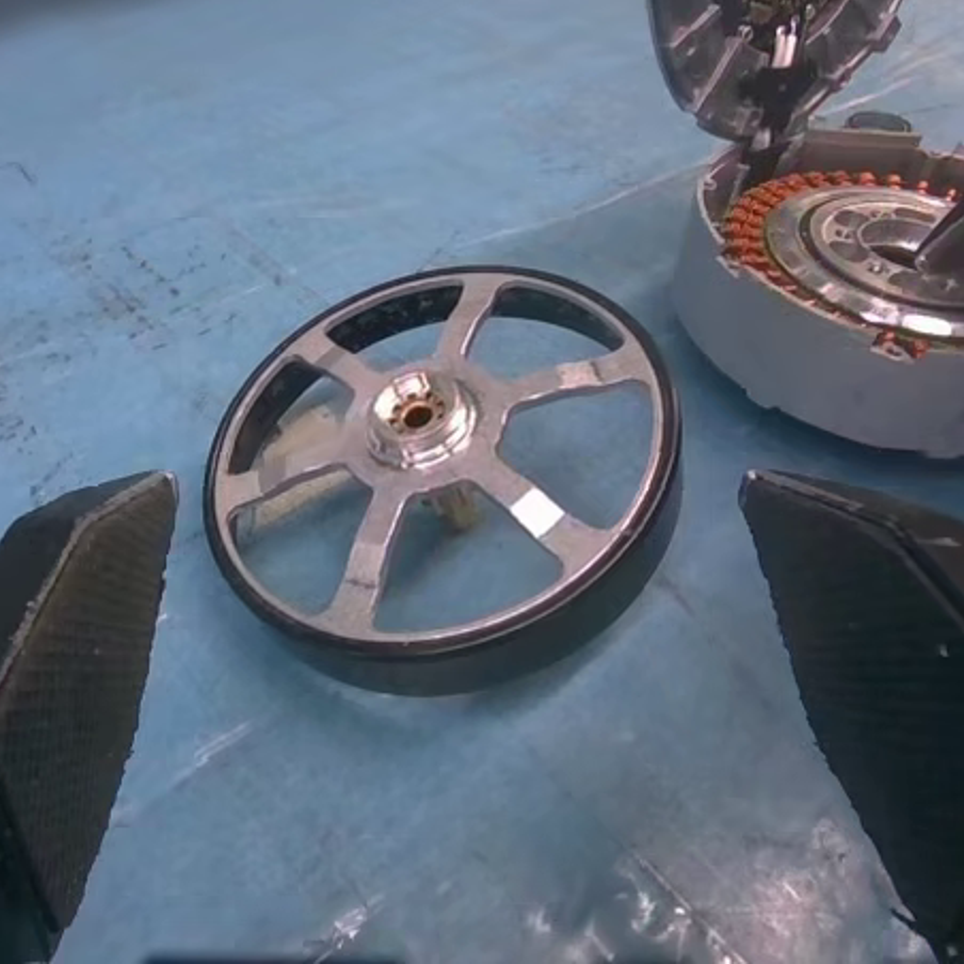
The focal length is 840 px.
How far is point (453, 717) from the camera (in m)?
0.136
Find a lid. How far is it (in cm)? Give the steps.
Position in the image: (762, 24)
Endpoints: (655, 40), (890, 40)
Apparent size = 890 - 655 = 235 px
True size ~ 4.6 cm
Depth = focal length * true size / apparent size = 840 * 4.6 / 235 = 16.4 cm
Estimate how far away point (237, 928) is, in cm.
11.5
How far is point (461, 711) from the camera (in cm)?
13.7
